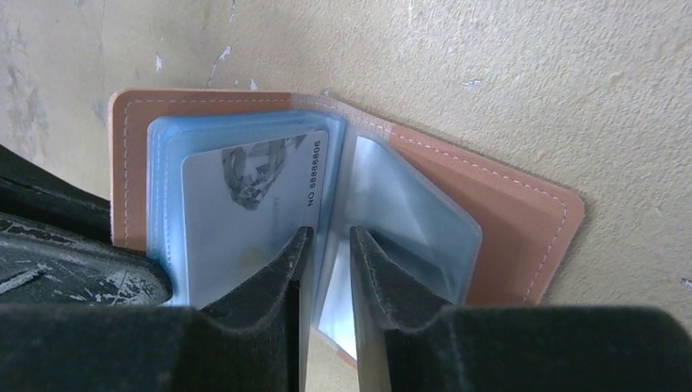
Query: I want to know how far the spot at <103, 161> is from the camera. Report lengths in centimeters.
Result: 27.4 centimeters, roughly.
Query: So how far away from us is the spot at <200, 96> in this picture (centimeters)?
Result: Looks like 11.7 centimeters.
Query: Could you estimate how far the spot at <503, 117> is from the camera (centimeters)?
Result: Close to 11.3 centimeters.
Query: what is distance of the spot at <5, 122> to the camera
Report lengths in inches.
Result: It's 15.1 inches away.
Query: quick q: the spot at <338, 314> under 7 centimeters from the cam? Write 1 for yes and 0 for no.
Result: 0
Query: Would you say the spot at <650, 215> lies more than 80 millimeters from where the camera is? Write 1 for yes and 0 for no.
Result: 1
